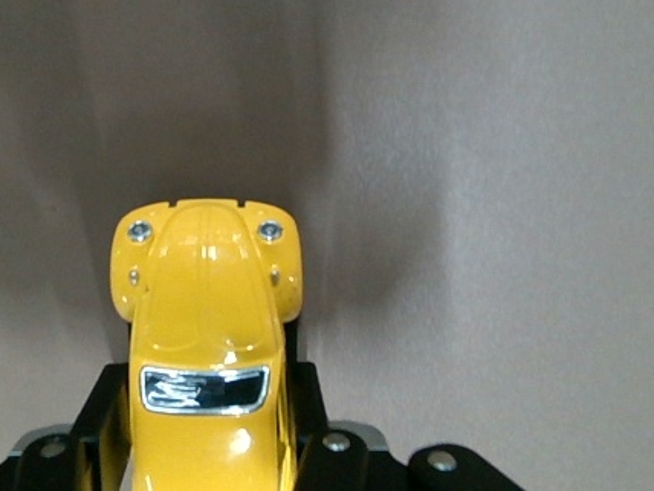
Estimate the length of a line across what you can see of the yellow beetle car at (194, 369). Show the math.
Real size ≈ 3.4 cm
Opposite edges: (129, 369), (284, 369)
Apparent size = 284 - 129 = 155 px
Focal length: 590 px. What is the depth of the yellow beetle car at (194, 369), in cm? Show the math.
Distance = focal length × real size / apparent size = 590 × 3.4 / 155 = 12.9 cm
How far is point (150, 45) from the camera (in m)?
0.145
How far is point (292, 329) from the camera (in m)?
0.161
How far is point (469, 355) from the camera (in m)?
0.159
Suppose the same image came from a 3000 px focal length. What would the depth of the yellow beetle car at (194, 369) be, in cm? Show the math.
Distance = focal length × real size / apparent size = 3000 × 3.4 / 155 = 65.8 cm
